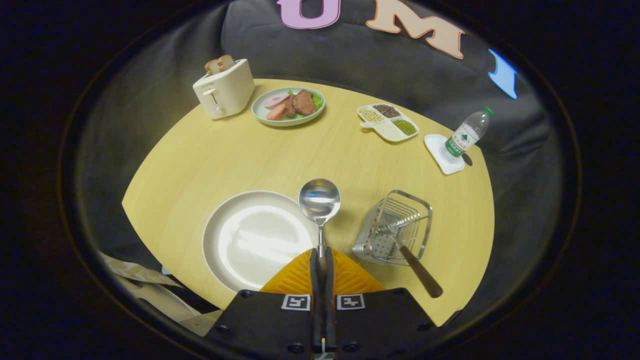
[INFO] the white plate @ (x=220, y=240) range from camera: 24.2 cm
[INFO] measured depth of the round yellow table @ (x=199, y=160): 33.9 cm
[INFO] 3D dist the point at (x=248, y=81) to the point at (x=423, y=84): 61.4 cm
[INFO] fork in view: no
